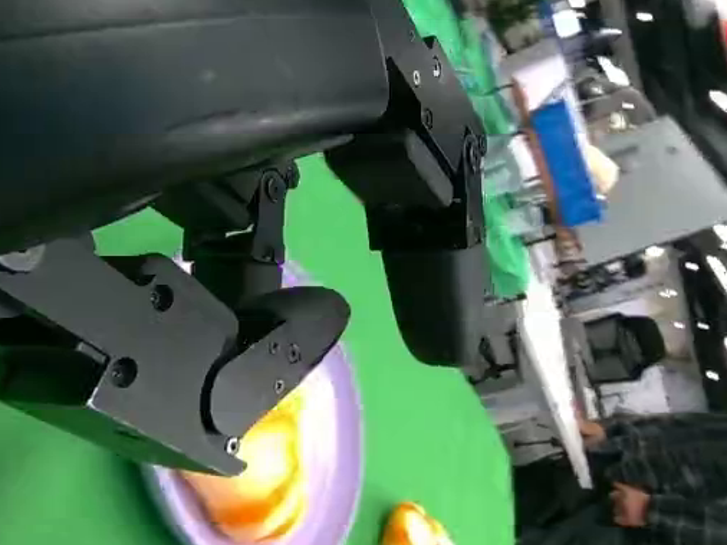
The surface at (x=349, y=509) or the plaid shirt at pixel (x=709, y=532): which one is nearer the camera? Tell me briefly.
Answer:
The surface at (x=349, y=509) is closest.
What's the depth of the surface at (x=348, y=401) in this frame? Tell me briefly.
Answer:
About 16.3 inches from the camera.
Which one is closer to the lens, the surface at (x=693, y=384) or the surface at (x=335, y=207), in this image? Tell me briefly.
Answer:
I'd say the surface at (x=335, y=207).
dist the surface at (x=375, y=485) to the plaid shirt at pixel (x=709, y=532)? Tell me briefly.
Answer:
43.2 inches
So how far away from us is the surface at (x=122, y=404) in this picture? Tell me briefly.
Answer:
It's roughly 3.5 inches from the lens.
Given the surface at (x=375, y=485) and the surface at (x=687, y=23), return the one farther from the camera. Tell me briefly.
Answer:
The surface at (x=687, y=23) is the farther one.
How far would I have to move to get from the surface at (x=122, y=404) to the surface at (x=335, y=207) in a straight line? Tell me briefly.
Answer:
Around 19.5 inches.
